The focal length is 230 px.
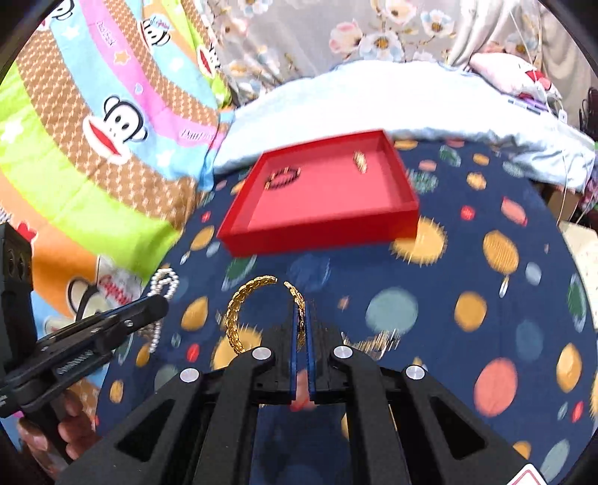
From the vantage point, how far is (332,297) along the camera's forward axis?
0.234 meters

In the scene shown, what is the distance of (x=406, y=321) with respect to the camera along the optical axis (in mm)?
192

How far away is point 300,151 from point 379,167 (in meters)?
0.156

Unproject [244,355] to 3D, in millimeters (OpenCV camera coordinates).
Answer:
(-20, 38, 76)

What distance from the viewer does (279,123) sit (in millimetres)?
569

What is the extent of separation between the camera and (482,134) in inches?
12.73

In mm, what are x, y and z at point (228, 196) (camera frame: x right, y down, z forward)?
(-150, -114, 459)

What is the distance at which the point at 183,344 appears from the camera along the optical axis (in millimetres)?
247

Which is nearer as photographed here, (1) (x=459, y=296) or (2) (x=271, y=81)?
(1) (x=459, y=296)

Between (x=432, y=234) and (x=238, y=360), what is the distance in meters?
0.252

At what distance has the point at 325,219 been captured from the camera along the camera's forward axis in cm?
23.9

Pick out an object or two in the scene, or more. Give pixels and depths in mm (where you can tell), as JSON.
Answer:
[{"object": "gold chain bangle", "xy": [239, 313]}, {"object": "bright cartoon-monkey quilt", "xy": [93, 130]}, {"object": "tray", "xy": [318, 234], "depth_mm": 259}, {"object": "pearls", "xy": [162, 283]}]

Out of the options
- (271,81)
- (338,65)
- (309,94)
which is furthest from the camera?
(271,81)

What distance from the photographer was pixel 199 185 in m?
0.503

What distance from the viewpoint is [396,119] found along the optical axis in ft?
1.336

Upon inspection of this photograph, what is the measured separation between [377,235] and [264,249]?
14.0 cm

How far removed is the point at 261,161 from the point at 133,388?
1.463 feet

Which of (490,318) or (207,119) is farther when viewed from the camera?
(207,119)
